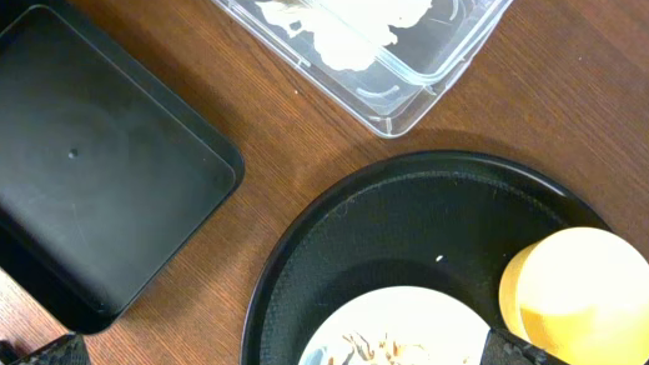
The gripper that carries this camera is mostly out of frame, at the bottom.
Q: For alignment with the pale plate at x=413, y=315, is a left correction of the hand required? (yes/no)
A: no
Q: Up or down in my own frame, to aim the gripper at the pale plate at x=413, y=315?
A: The gripper should go down.
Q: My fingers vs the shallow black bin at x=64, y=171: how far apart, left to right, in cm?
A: That's 19.4 centimetres left.
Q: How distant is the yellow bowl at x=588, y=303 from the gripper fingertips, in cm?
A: roughly 37.0 centimetres
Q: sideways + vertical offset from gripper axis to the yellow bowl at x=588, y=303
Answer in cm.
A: You'd move 26.2 centimetres right and 15.6 centimetres down.
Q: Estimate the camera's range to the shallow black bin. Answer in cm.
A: Around 34.8 centimetres.
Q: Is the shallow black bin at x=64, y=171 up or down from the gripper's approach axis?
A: Move the gripper down.
